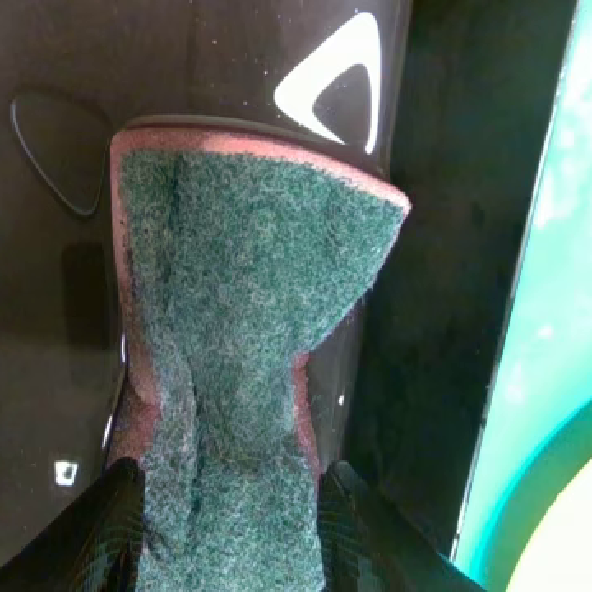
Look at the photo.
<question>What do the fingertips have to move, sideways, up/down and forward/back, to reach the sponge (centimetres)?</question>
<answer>right by 0.5, then up by 4.4, then forward by 1.2</answer>
